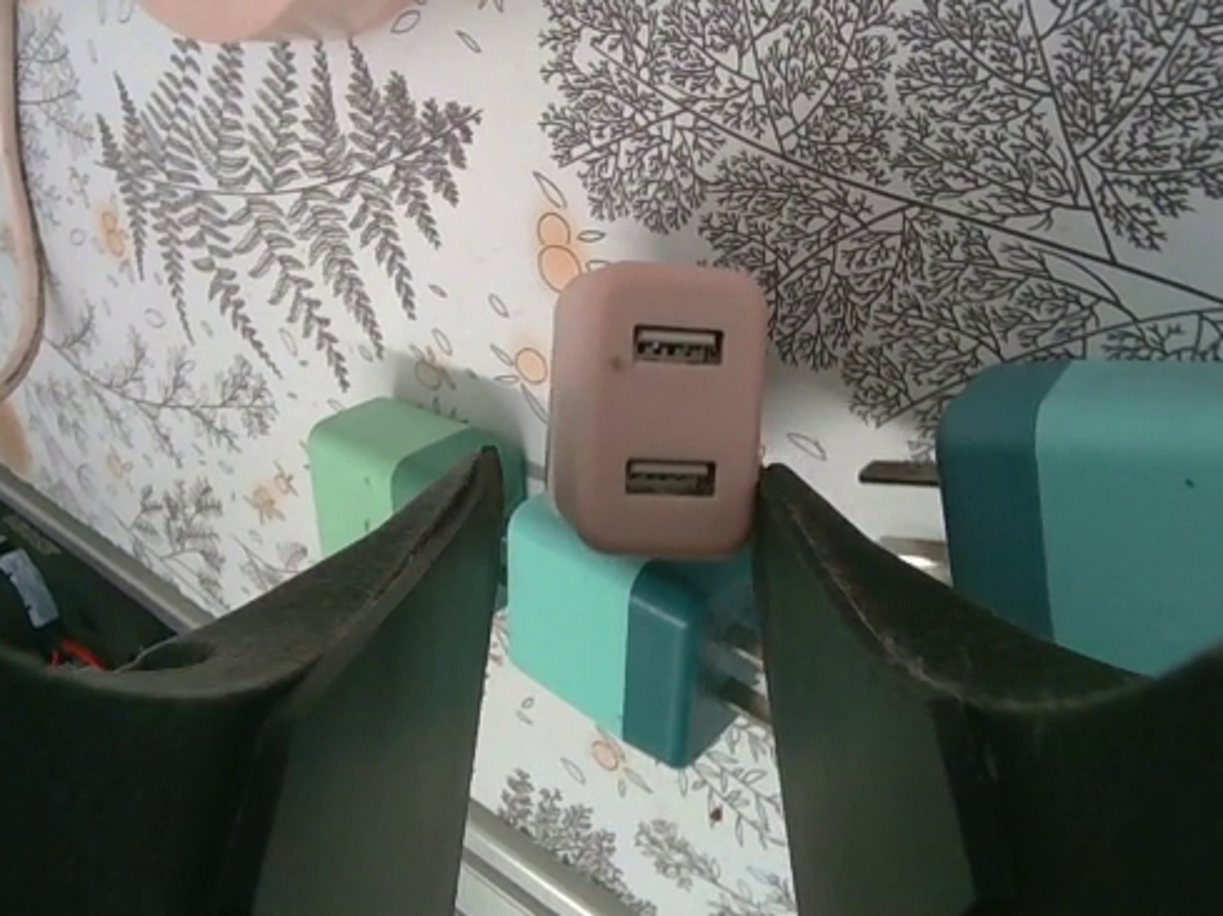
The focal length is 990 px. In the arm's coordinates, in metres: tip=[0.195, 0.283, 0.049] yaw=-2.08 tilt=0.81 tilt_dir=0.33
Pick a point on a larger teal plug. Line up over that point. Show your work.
Larger teal plug: pixel (1156, 511)
Where the gripper would land: (623, 483)
Error right in the picture ≈ 0.069 m
Error up in the picture ≈ 0.013 m, after correcting for the viewing angle (in raw pixels, the point is below the landing spot)
Picture right, in the arm's axes = (cos(yaw), sin(yaw)) = (cos(-2.08), sin(-2.08)) = (-0.487, -0.873)
Picture up, in the arm's axes = (-sin(yaw), cos(yaw)) = (0.873, -0.487)
Move = error right * picture right + error up * picture up = 0.069 * (-0.487, -0.873) + 0.013 * (0.873, -0.487) = (-0.022, -0.067) m
New position = tip + move = (0.195, 0.283) + (-0.022, -0.067) = (0.173, 0.216) m
Distance to move = sqrt((-0.022)^2 + (-0.067)^2) = 0.071 m
Lined up already (within 0.02 m)? 0.071 >= 0.02, so no
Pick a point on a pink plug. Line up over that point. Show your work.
Pink plug: pixel (656, 411)
Where the gripper would land: (623, 483)
Error right in the picture ≈ 0.009 m
Error up in the picture ≈ 0.015 m
Picture right, in the arm's axes = (cos(yaw), sin(yaw)) = (cos(-2.08), sin(-2.08)) = (-0.487, -0.873)
Picture up, in the arm's axes = (-sin(yaw), cos(yaw)) = (0.873, -0.487)
Move = error right * picture right + error up * picture up = 0.009 * (-0.487, -0.873) + 0.015 * (0.873, -0.487) = (0.009, -0.015) m
New position = tip + move = (0.195, 0.283) + (0.009, -0.015) = (0.204, 0.268) m
Distance to move = sqrt(0.009^2 + (-0.015)^2) = 0.017 m
Lined up already (within 0.02 m)? 0.017 < 0.02, so yes
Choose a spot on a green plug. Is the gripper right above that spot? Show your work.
Green plug: pixel (393, 474)
Where the gripper would land: (623, 483)
Error right in the picture ≈ -0.069 m
Error up in the picture ≈ -0.025 m
Picture right, in the arm's axes = (cos(yaw), sin(yaw)) = (cos(-2.08), sin(-2.08)) = (-0.487, -0.873)
Picture up, in the arm's axes = (-sin(yaw), cos(yaw)) = (0.873, -0.487)
Move = error right * picture right + error up * picture up = -0.069 * (-0.487, -0.873) + (-0.025) * (0.873, -0.487) = (0.012, 0.072) m
New position = tip + move = (0.195, 0.283) + (0.012, 0.072) = (0.207, 0.355) m
Distance to move = sqrt(0.012^2 + 0.072^2) = 0.073 m
Lined up (within 0.02 m)? 0.073 >= 0.02, so no
